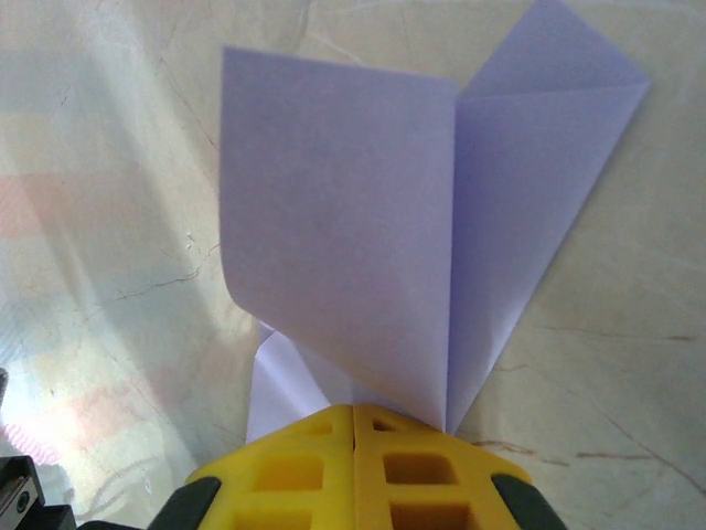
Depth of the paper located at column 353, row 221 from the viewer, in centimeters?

8.1 cm

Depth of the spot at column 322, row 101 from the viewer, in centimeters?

8.1 cm

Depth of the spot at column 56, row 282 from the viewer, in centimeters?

22.3 cm

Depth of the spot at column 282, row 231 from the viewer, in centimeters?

9.5 cm

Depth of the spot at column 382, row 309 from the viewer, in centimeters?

8.2 cm

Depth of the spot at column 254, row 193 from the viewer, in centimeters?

9.9 cm

